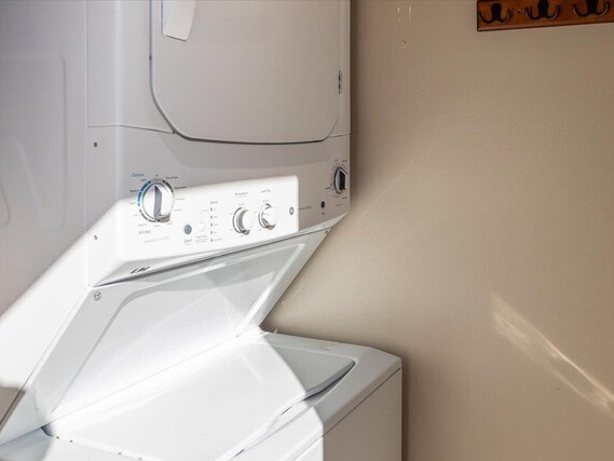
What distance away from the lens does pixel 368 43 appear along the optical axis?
7.58 ft

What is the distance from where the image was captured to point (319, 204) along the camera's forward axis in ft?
6.51

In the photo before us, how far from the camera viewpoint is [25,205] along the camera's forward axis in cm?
144

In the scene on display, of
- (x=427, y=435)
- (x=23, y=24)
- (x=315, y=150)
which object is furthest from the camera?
(x=427, y=435)

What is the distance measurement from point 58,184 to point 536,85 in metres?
1.45

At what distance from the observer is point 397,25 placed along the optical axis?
2.26m

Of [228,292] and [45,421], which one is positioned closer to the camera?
[45,421]

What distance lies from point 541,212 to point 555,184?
0.10 meters

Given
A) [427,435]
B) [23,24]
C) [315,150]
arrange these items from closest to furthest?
1. [23,24]
2. [315,150]
3. [427,435]

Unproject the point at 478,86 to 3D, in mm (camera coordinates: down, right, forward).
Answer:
(-452, 541, 2171)

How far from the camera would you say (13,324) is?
1470 millimetres

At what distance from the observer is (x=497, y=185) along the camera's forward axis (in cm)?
218

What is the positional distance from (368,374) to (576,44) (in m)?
1.17

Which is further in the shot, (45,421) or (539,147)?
(539,147)

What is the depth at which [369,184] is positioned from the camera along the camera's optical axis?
7.70ft

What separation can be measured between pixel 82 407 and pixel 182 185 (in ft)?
2.15

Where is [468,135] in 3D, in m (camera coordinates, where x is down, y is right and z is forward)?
(-0.30, 0.52, 2.20)

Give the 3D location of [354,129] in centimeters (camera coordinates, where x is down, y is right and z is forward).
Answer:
(-35, 16, 236)

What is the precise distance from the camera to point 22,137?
56.1 inches

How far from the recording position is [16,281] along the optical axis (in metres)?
1.48

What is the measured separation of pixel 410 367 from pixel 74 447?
3.90 ft

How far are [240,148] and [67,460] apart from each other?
773 millimetres
